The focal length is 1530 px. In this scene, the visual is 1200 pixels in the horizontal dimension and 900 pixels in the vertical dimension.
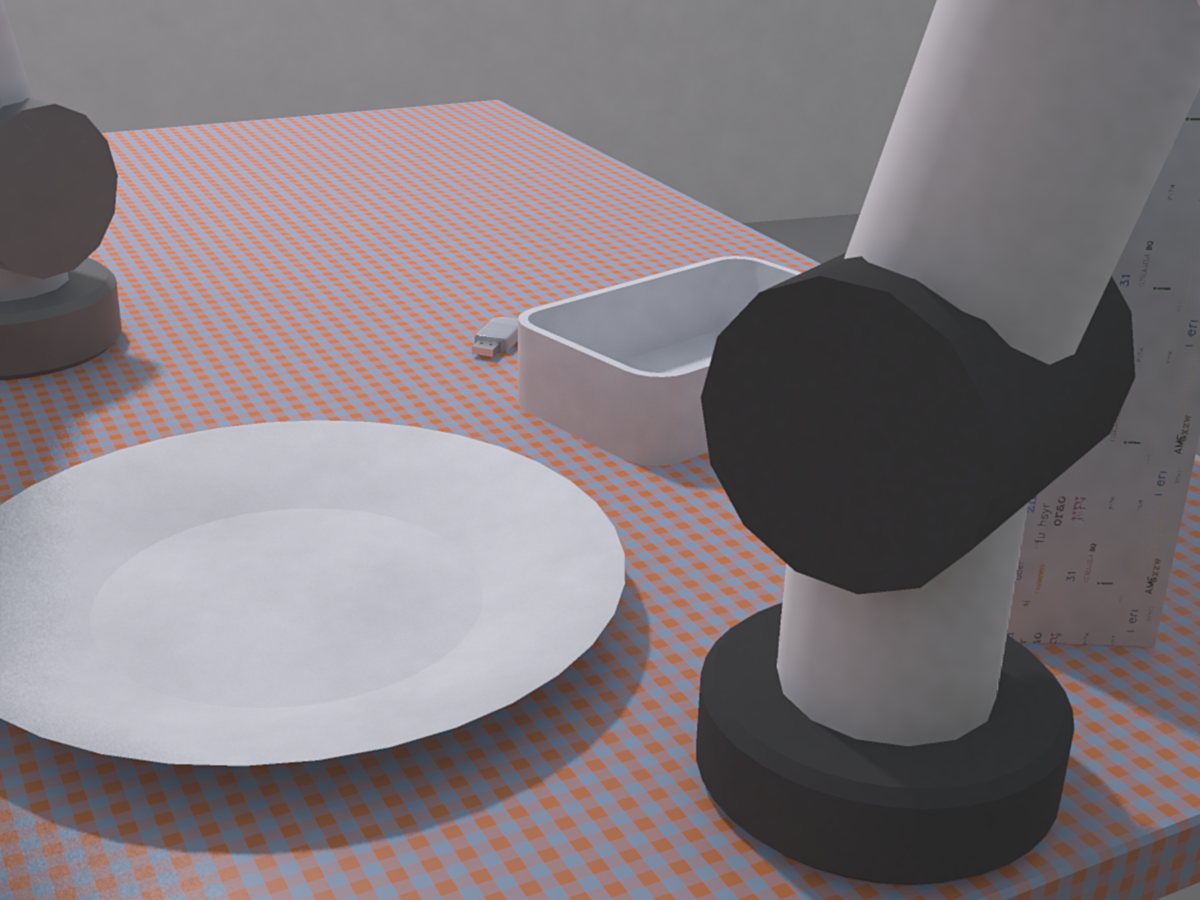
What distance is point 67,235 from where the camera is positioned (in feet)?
2.53

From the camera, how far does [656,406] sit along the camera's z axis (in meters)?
0.69

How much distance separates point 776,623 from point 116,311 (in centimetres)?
45.5

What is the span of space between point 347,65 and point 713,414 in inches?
99.52

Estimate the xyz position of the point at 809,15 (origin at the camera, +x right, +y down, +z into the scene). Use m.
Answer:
(0.422, -0.874, 3.083)

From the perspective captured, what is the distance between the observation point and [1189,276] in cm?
51.0

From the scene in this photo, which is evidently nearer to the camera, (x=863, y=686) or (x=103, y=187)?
(x=863, y=686)

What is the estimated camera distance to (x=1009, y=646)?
505 mm

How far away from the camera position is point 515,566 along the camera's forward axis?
0.60 metres

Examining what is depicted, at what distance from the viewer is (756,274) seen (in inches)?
33.06

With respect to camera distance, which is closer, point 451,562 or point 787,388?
point 787,388

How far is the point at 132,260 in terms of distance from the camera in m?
0.95

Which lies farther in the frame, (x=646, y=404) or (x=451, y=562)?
(x=646, y=404)

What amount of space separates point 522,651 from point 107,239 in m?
0.57

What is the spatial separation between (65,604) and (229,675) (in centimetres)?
8.0

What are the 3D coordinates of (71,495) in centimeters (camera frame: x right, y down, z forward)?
(-21.5, 1.9, 62.3)

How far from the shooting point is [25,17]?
259.3 cm
